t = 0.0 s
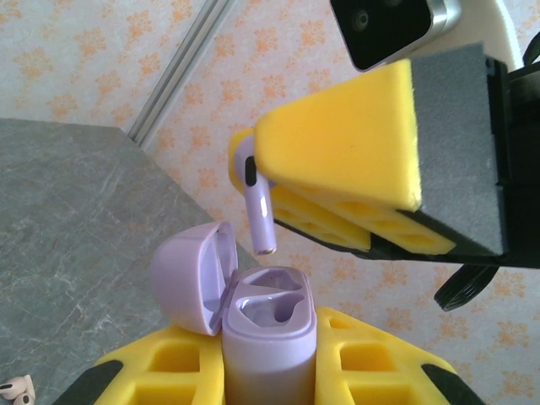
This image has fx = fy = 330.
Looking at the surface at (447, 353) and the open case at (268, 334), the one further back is the surface at (447, 353).
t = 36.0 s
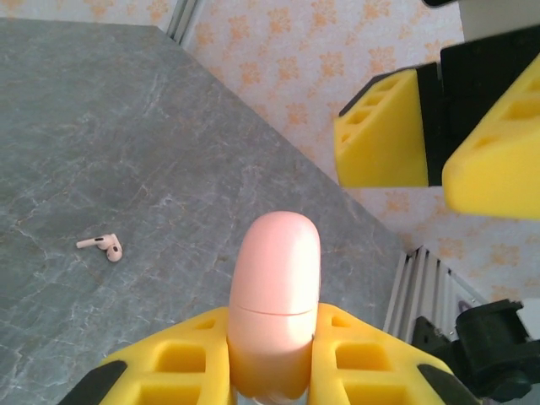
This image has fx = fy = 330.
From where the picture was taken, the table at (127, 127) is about 461 millimetres away.
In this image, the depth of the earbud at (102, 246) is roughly 319 millimetres.
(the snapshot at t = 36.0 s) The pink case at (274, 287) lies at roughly 69 millimetres from the camera.
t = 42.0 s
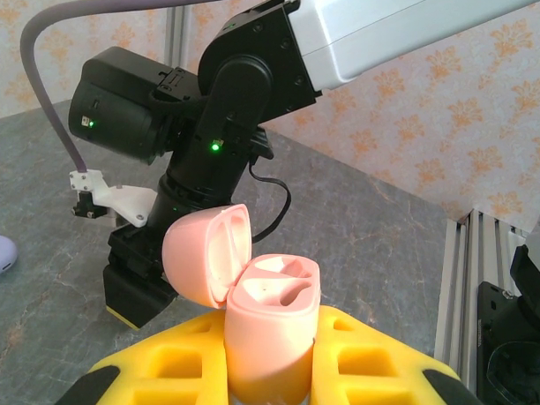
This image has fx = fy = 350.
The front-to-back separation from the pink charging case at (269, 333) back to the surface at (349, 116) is 636 millimetres.
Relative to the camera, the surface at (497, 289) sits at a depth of 491 millimetres.
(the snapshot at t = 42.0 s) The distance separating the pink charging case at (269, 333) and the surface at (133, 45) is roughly 797 millimetres.
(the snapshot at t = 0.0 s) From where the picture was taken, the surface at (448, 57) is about 82 millimetres away.
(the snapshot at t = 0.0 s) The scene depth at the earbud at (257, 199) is 81 millimetres.
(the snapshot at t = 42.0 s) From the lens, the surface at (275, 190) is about 564 millimetres away.
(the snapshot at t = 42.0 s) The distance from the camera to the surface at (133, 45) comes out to 721 millimetres.
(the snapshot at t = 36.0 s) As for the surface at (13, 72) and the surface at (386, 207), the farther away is the surface at (386, 207).
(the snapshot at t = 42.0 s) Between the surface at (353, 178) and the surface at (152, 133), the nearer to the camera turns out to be the surface at (152, 133).
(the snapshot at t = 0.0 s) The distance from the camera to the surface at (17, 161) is 462 millimetres.
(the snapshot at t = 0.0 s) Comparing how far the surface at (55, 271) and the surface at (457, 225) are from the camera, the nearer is the surface at (457, 225).
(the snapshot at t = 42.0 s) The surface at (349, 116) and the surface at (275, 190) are 259 millimetres apart.
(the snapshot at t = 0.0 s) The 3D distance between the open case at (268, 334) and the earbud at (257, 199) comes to 32 millimetres.
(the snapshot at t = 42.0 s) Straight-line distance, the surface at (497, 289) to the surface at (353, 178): 287 millimetres.
